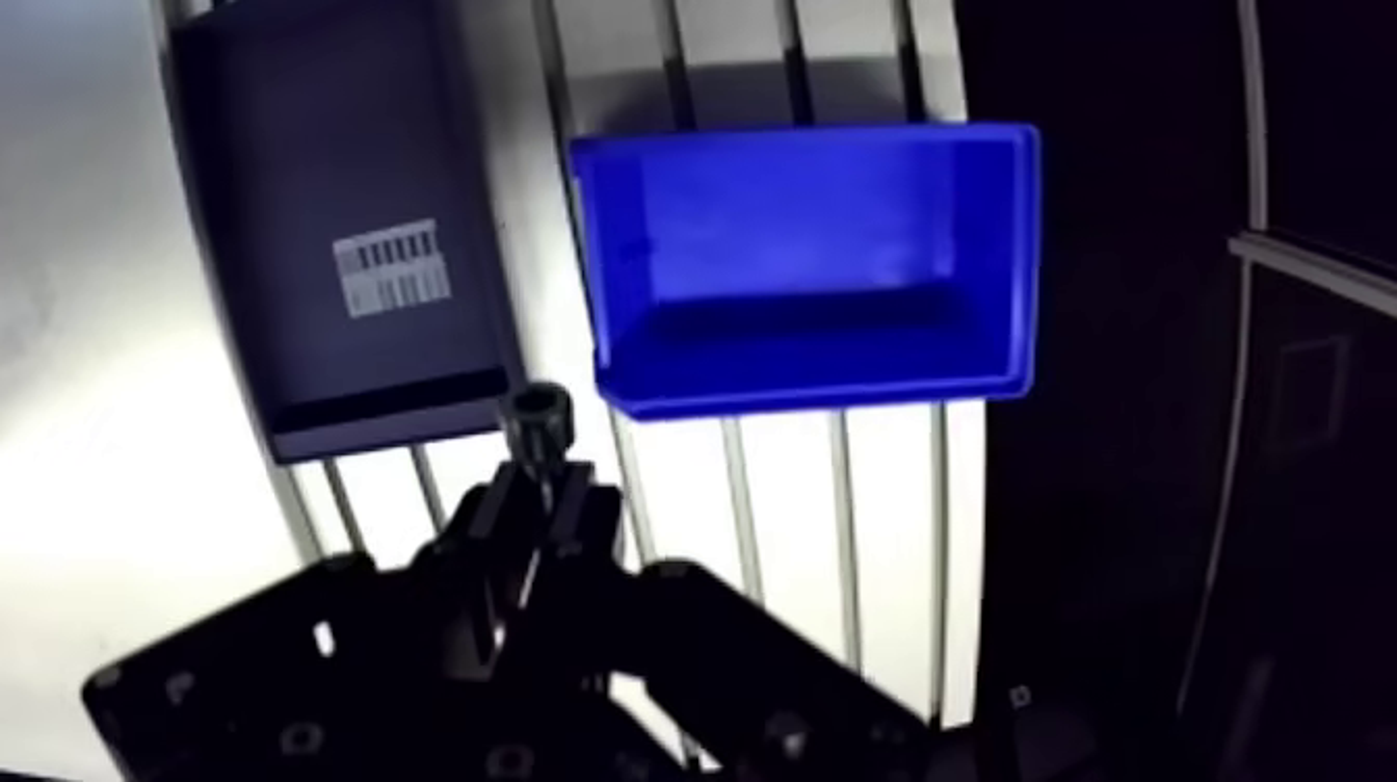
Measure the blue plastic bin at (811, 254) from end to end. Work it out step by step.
Actual size: about 17.3 cm
Edges: (586, 280), (1037, 259)
Size in pixels = sqrt((1037 - 586)^2 + (280 - 259)^2) = 451 px
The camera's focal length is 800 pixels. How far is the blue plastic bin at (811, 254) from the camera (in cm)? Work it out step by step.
Depth = focal length * actual size / size in pixels = 800 * 17.3 / 451 = 30.7 cm
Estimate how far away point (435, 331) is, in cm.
34.1
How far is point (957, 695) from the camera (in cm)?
44.2
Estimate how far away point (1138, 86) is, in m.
1.195
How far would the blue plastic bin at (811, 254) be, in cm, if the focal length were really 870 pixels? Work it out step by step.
Depth = focal length * actual size / size in pixels = 870 * 17.3 / 451 = 33.4 cm
